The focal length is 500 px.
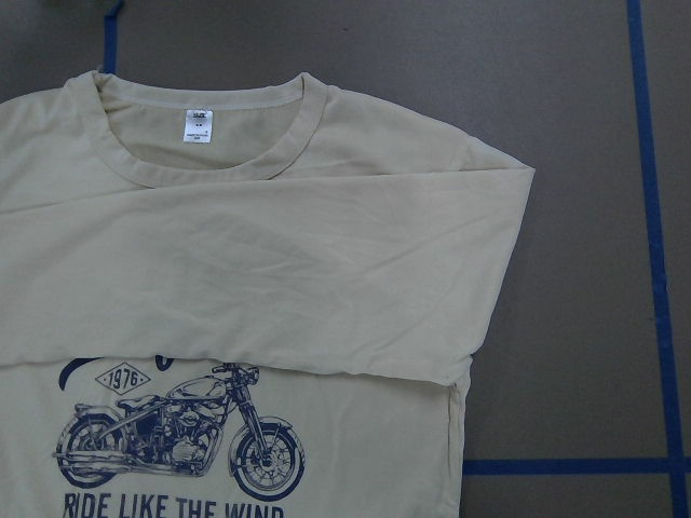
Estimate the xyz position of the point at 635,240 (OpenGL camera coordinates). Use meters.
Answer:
(0.201, 0.012, -0.348)

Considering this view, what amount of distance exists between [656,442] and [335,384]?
0.216 metres

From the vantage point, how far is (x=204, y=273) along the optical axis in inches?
14.29

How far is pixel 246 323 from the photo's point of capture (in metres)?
0.353

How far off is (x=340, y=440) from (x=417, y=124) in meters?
0.230

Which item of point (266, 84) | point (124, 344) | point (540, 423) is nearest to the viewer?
point (540, 423)

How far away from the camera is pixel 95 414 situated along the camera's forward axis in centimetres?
35.0

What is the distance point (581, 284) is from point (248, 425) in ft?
0.819

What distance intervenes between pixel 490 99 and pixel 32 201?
1.159 feet

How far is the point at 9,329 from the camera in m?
0.360

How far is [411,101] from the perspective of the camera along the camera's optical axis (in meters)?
0.372

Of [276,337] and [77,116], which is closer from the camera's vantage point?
[276,337]

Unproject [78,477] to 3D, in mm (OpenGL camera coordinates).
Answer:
(-186, -152, -344)

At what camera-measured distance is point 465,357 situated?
0.326 metres

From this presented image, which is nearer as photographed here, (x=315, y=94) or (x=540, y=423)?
(x=540, y=423)

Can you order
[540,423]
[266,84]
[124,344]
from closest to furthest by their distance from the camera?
1. [540,423]
2. [124,344]
3. [266,84]

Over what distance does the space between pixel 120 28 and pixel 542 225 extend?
1.174 feet

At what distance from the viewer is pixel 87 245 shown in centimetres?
37.1

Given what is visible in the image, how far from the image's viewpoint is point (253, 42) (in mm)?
386

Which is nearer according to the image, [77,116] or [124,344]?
[124,344]

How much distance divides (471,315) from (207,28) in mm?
296

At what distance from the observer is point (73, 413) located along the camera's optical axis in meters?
0.351

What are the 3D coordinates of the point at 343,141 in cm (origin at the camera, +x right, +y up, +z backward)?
(-0.2, 8.6, -37.0)
